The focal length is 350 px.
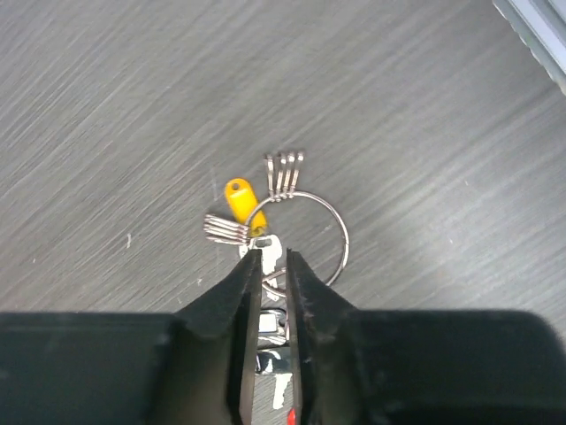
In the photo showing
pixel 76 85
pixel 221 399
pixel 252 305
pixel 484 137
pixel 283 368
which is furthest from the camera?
pixel 76 85

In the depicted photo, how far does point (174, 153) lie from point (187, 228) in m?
0.063

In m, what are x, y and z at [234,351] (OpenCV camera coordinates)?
(-0.008, 0.025, 0.065)

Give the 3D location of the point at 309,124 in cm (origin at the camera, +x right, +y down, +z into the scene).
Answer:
(2.3, -7.0, 26.4)

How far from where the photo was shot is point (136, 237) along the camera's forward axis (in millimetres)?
299

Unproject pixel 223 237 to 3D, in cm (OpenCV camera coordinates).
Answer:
(-4.5, 1.7, 28.3)

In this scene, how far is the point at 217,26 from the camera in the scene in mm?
275

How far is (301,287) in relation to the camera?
3.94 inches

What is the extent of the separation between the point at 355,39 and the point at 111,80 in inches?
8.07

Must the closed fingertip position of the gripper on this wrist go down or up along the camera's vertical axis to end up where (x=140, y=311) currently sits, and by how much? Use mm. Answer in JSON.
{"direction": "down", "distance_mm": 65}

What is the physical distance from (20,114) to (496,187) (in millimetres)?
404

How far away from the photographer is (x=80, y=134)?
1.000 ft

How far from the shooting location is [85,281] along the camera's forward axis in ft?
1.024

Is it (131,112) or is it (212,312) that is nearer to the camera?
(212,312)

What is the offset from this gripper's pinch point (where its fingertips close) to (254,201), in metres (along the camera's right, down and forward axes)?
(-0.017, -0.030, 0.125)

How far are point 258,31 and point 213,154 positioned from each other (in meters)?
0.102

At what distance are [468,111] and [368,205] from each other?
0.312 feet

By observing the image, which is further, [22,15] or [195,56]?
[22,15]

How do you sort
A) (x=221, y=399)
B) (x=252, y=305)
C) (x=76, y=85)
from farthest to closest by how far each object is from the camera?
(x=76, y=85)
(x=252, y=305)
(x=221, y=399)

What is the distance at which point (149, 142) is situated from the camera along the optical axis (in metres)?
0.292

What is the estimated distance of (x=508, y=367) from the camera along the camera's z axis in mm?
32

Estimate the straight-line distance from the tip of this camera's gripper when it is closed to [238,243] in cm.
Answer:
13.4

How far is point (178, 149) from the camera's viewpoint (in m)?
0.287

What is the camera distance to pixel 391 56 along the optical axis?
0.250m

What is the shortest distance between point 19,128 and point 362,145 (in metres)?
0.308

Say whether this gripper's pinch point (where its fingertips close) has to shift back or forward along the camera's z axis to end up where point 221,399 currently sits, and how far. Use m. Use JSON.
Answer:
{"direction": "back", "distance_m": 0.085}

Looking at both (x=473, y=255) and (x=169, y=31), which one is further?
(x=169, y=31)
